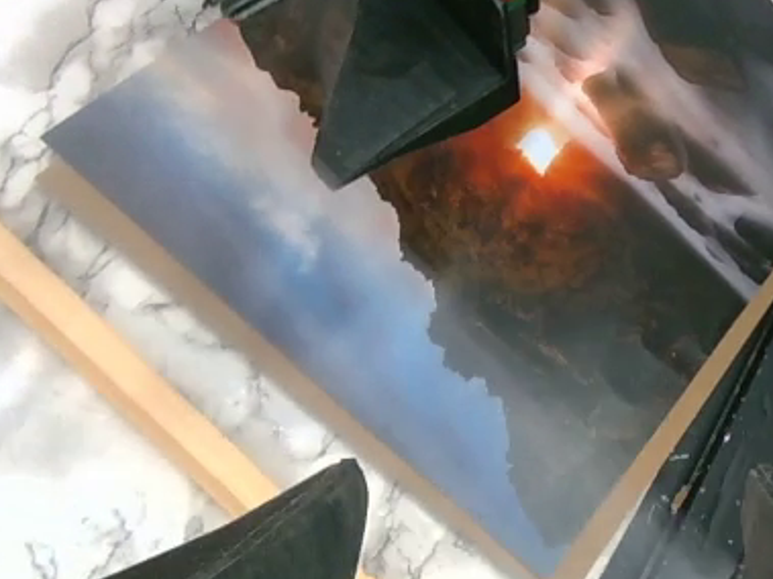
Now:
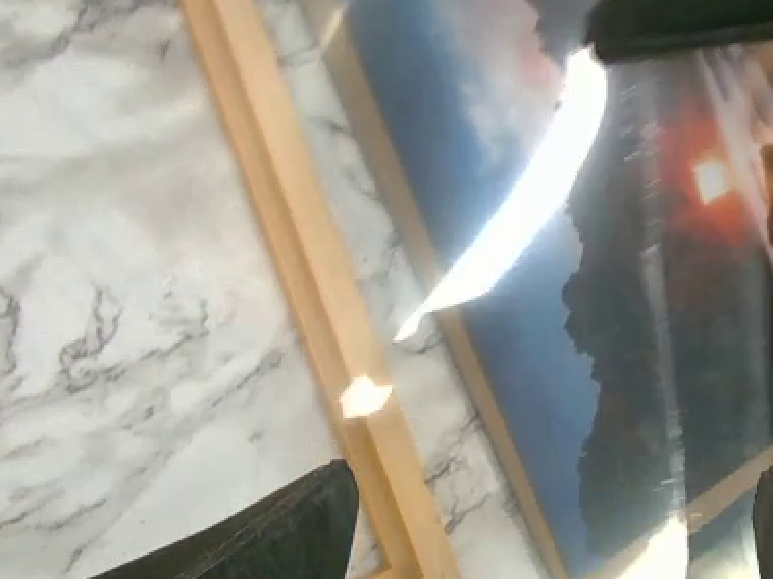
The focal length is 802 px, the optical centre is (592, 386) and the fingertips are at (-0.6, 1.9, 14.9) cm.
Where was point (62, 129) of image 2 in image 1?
out of view
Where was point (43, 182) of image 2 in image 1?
out of view
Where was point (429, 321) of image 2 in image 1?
[317, 424]
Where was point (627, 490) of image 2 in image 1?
[564, 476]
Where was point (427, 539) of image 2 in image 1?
out of view
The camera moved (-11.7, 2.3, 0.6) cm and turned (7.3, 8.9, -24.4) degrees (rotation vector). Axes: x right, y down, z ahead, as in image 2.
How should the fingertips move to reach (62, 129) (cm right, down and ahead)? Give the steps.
Same point in image 1: out of view, so can't triangulate
Depth by eye ≈ 26.3 cm
Right of the camera ≈ -17.7 cm
Down from the camera ≈ -8.6 cm
From the fingertips = (right, down, depth) − fingertips = (-17.7, -8.6, 26.3) − (-0.6, 1.9, 14.9) = (-17.1, -10.5, 11.4) cm
Between the fingers? no
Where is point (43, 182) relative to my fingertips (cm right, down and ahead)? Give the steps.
Same point in image 1: out of view, so can't triangulate
Depth by eye ≈ 25.8 cm
Right of the camera ≈ -17.9 cm
Down from the camera ≈ -6.7 cm
From the fingertips = (right, down, depth) − fingertips = (-17.9, -6.7, 25.8) − (-0.6, 1.9, 14.9) = (-17.3, -8.6, 10.9) cm
Between the fingers? no
